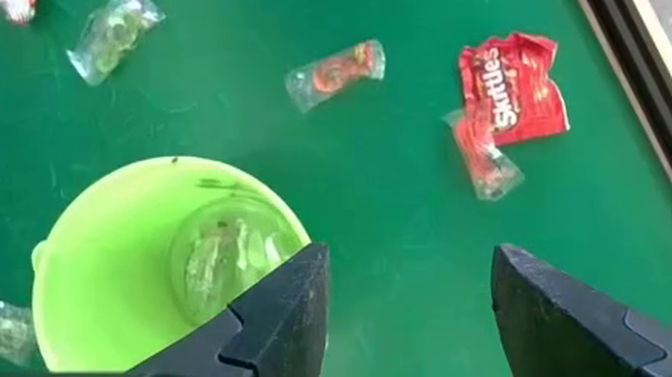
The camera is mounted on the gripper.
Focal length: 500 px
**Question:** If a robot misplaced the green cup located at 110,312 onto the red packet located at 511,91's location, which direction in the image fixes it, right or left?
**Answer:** left

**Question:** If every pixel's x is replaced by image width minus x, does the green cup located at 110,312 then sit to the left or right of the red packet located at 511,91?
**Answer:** right

